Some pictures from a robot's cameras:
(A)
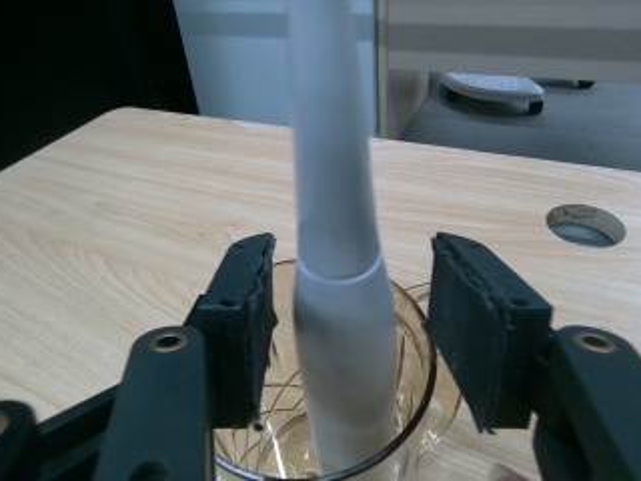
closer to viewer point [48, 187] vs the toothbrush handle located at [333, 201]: The toothbrush handle located at [333, 201]
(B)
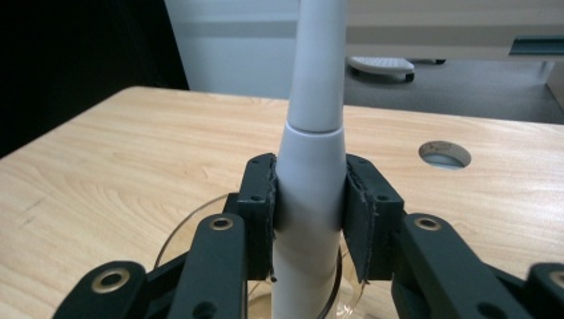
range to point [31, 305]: 22.1 cm
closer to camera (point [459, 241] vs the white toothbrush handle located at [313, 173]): Point [459, 241]
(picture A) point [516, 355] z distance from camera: 7.4 cm
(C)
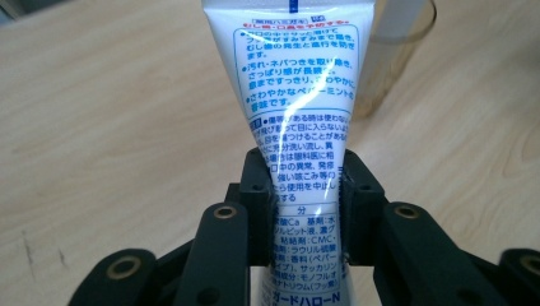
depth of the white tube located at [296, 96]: 7.9 cm
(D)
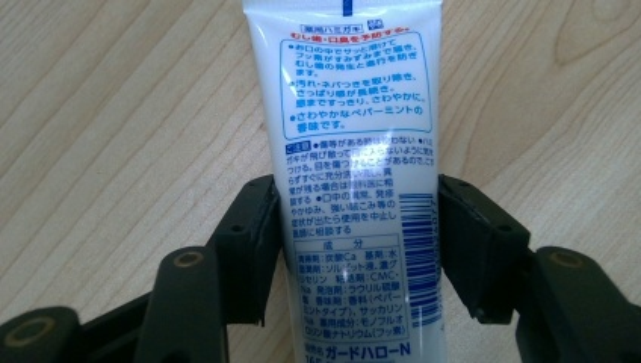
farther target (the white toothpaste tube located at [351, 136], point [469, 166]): Point [469, 166]
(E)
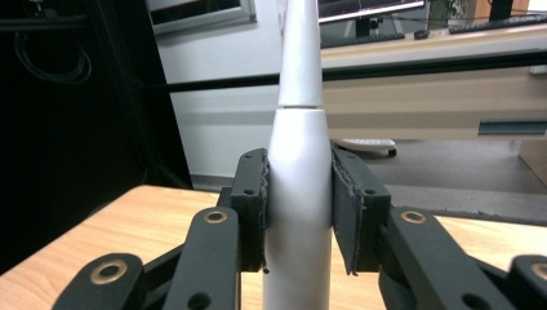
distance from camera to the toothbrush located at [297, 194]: 9.5 cm
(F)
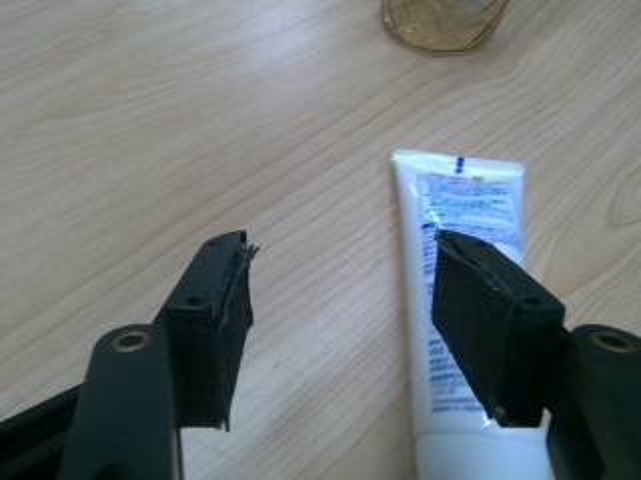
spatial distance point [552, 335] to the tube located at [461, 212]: 11.4 cm
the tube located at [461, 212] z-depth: 18.1 cm
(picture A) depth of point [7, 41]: 112.6 cm
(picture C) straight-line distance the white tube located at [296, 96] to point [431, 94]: 25.9 cm
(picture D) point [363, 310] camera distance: 7.6 cm
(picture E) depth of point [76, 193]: 127.2 cm
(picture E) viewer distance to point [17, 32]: 103.8 cm
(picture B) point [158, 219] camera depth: 27.4 cm
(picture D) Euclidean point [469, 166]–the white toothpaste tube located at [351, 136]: 4.9 cm
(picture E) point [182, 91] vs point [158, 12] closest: Point [182, 91]
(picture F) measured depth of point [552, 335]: 7.2 cm
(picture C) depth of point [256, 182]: 7.9 cm
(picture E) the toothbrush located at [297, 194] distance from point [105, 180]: 153.7 cm
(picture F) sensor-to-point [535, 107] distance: 24.0 cm
